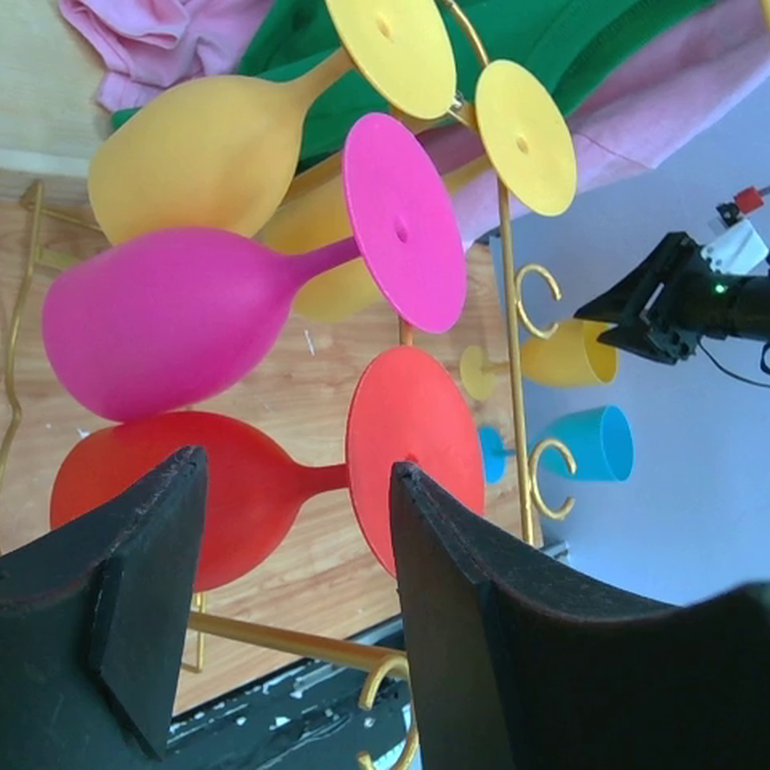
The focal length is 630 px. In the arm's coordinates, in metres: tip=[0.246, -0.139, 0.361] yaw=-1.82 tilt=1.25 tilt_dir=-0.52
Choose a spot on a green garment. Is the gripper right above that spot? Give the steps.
Green garment: pixel (571, 40)
Spot straight below the gripper: (63, 507)
Offset right in the image ≈ 0.202 m
Offset up in the image ≈ 0.269 m
Image right, in the arm's axes = (cos(yaw), sin(yaw)) = (cos(-1.82), sin(-1.82)) = (-0.247, -0.969)
Image up, in the arm's axes = (-sin(yaw), cos(yaw)) = (0.969, -0.247)
Move = offset right · image right + offset up · image up = 0.202 · (-0.247, -0.969) + 0.269 · (0.969, -0.247) = (0.211, -0.262) m
Goal = tip + move = (0.246, -0.139) + (0.211, -0.262) = (0.457, -0.401) m
Distance to move = √(0.211² + (-0.262)²) = 0.336 m
Lined up (within 0.02 m)? 0.336 ≥ 0.02, so no
